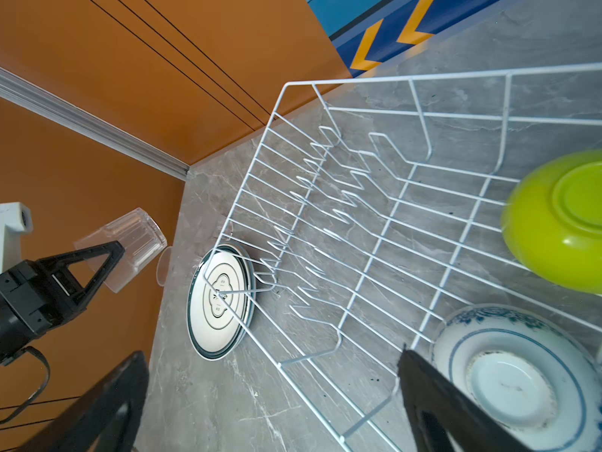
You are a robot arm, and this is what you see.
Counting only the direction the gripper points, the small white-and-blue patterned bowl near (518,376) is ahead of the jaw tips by 5 centimeters.
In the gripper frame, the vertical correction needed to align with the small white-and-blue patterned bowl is 9 centimeters down.
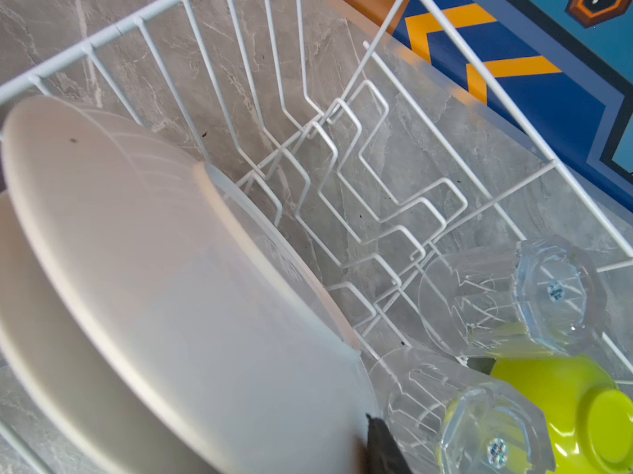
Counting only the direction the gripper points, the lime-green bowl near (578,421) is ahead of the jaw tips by 8 centimeters.
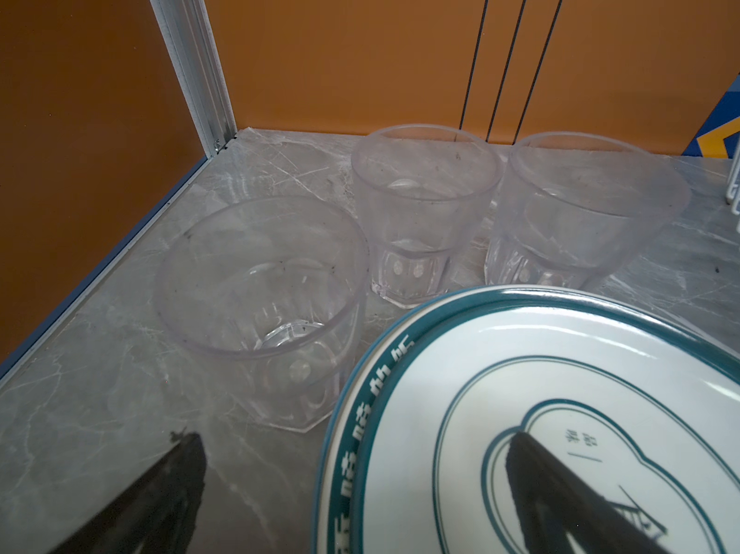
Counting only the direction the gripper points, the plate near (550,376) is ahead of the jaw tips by 5 centimeters.
